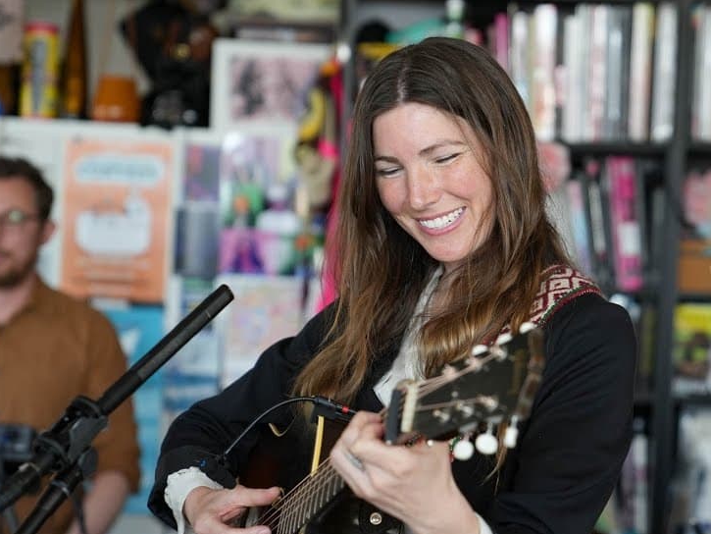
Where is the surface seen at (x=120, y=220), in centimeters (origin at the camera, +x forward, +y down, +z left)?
(381, -14, 70)

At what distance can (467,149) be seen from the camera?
57.6 inches

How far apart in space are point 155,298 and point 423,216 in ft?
7.91

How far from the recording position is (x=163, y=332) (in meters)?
3.79

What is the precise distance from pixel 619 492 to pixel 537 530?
85.4 inches

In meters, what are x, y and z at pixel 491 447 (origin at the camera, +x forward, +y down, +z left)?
(1.11, 0.16, -0.12)

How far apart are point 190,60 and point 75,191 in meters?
0.55

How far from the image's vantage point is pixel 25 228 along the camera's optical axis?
340cm

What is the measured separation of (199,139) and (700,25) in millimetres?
1498

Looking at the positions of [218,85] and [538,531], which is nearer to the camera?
[538,531]

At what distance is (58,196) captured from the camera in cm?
380

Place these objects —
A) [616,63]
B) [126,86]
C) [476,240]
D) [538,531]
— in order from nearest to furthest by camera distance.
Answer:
1. [538,531]
2. [476,240]
3. [616,63]
4. [126,86]

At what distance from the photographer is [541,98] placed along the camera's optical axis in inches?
130

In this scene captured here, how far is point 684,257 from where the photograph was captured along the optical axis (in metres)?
3.33

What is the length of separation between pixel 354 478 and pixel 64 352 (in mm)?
2389

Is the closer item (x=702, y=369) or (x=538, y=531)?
(x=538, y=531)

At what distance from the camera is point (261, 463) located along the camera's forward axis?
1653mm

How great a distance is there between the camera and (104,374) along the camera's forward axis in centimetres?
337

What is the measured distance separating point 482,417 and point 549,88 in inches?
92.9

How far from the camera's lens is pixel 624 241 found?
3.36 metres

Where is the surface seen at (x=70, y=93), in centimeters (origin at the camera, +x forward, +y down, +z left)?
(400, -54, 89)

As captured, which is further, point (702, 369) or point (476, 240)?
point (702, 369)

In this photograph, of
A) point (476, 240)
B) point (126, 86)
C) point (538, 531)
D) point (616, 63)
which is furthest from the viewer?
point (126, 86)
